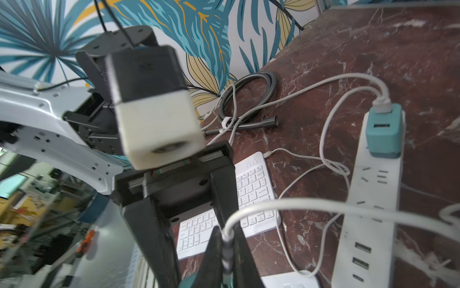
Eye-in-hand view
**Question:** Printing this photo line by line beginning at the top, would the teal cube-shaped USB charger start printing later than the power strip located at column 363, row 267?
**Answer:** No.

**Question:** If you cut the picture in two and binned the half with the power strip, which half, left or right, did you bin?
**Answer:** Right.

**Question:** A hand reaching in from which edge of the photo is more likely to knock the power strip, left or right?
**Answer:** Right.

